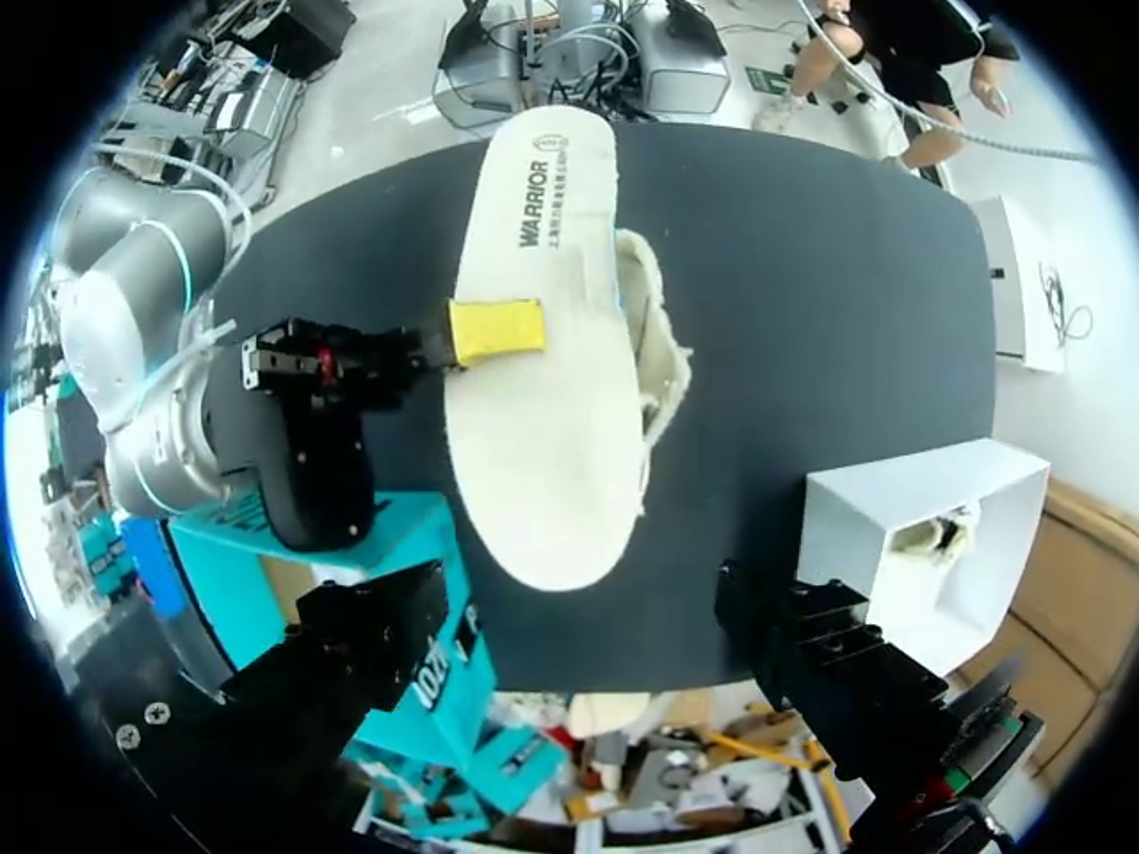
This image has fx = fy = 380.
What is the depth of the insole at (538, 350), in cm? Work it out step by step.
Physical size ≈ 7.0 cm
Edge pixels: (457, 359), (630, 340)
Size in the image = √((630 - 457)² + (359 - 340)²) = 174 px
Depth = focal length · physical size / size in the image = 380 · 7.0 / 174 = 15.3 cm
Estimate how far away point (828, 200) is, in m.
0.277
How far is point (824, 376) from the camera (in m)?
0.320
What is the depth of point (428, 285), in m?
0.326
